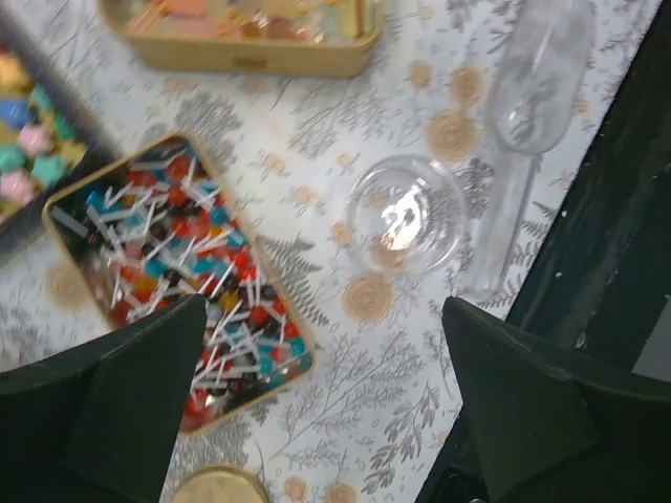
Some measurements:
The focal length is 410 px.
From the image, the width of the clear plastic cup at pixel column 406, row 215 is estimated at 9.8 cm.
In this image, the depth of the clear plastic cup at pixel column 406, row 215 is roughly 33.2 cm.
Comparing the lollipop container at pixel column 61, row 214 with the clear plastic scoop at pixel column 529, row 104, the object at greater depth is the clear plastic scoop.
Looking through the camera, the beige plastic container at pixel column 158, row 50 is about 27.9 cm away.
